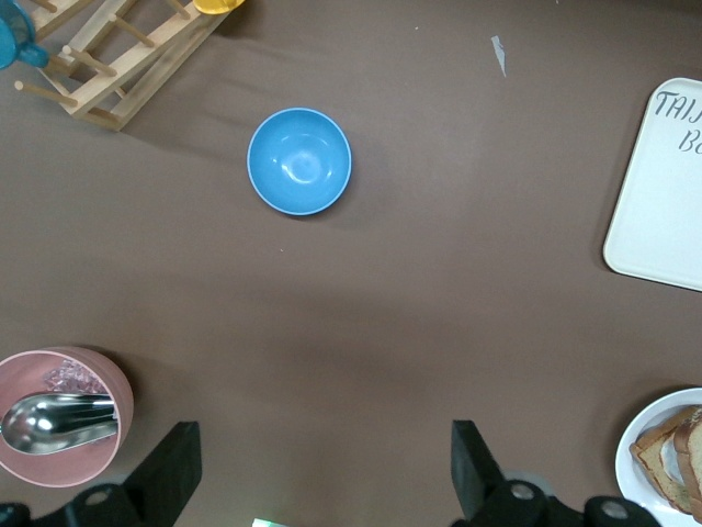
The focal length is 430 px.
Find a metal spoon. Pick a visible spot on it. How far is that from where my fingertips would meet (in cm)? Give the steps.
Where the fingertips would meet: at (327, 429), depth ~ 16.4 cm
Metal spoon: at (61, 418), depth ~ 59.6 cm
Forward = object depth - fingertip depth = 59.6 - 16.4 = 43.2 cm
Right of the fingertips ~ -40.4 cm
Down from the fingertips ~ 15.1 cm
Straight-line distance = sqrt(forward**2 + right**2 + down**2) = sqrt(43.2**2 + (-40.4)**2 + 15.1**2) = 61.0 cm
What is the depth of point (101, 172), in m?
0.604
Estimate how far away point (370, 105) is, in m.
0.576
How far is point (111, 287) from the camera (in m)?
0.630
